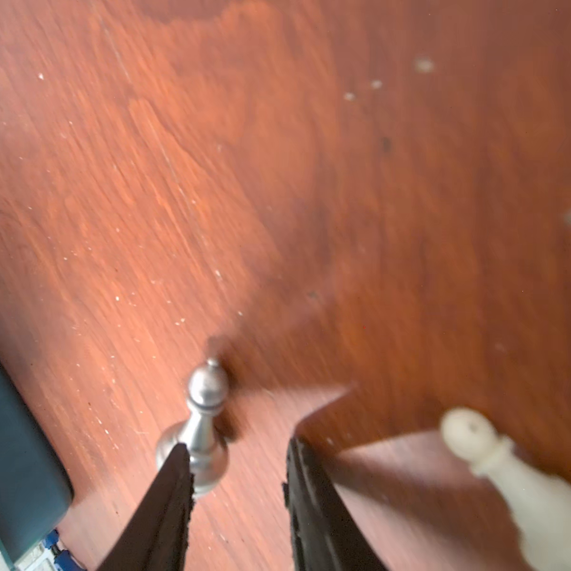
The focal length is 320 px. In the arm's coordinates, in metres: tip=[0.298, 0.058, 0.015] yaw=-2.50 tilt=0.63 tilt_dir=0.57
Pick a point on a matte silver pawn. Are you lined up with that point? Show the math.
Matte silver pawn: pixel (209, 385)
Going straight down, the gripper lands at: (261, 444)
Gap right in the image ~ -0.014 m
Gap up in the image ~ 0.019 m
Image right, in the arm's axes = (cos(yaw), sin(yaw)) = (cos(-2.50), sin(-2.50)) = (-0.801, -0.598)
Image up, in the arm's axes = (-sin(yaw), cos(yaw)) = (0.598, -0.801)
Move = gap right * image right + gap up * image up = -0.014 * (-0.801, -0.598) + 0.019 * (0.598, -0.801) = (0.023, -0.007) m
New position = tip + move = (0.298, 0.058) + (0.023, -0.007) = (0.321, 0.051) m
Distance to move = sqrt(0.023**2 + (-0.007)**2) = 0.024 m
Lined up (within 0.02 m)? 0.024 >= 0.02, so no
